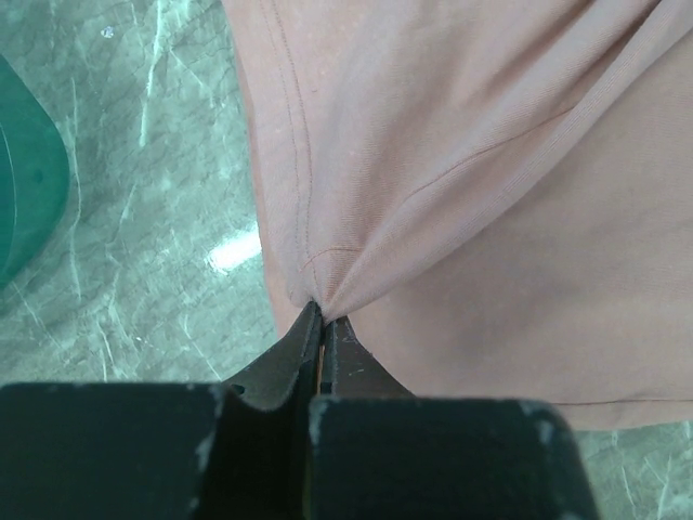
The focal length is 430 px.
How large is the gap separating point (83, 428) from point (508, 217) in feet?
0.71

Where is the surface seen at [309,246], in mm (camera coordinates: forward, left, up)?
(162, 14, 6)

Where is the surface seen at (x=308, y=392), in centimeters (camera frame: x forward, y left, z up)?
(7.9, 0.7, -2.4)

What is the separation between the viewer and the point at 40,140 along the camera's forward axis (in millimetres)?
232

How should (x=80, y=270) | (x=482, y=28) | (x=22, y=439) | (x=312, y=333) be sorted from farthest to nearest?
(x=80, y=270)
(x=482, y=28)
(x=312, y=333)
(x=22, y=439)

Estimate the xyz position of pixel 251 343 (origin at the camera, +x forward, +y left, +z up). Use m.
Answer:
(0.249, 0.055, -0.048)

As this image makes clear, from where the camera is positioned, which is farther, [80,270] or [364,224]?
[80,270]

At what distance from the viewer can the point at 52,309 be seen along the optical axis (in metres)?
0.26

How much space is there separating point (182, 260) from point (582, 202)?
0.22 metres

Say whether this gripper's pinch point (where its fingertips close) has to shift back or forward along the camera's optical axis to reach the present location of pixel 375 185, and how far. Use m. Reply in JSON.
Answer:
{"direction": "forward", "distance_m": 0.024}

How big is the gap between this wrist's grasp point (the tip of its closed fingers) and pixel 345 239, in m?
0.03

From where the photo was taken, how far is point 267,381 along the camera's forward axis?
8.1cm

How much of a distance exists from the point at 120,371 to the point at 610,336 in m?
0.28

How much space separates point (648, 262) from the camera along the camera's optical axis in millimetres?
216

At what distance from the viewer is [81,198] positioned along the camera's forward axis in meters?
0.25

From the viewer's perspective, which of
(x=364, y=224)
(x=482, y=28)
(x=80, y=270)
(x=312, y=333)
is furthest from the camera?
(x=80, y=270)

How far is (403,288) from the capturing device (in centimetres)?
23.4

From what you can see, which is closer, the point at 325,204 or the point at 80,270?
the point at 325,204

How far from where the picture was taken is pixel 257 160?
0.742 feet

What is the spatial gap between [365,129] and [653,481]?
0.24 metres

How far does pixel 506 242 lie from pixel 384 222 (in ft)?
0.28

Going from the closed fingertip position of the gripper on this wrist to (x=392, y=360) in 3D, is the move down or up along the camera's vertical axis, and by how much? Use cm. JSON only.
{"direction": "down", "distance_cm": 3.7}

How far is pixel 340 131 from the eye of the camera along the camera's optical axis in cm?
18.0

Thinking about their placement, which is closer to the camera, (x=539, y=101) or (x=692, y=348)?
(x=539, y=101)

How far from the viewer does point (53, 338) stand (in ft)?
0.87

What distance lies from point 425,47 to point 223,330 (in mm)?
184

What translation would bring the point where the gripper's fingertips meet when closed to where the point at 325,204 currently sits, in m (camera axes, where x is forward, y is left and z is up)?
(0.019, 0.002, 0.041)
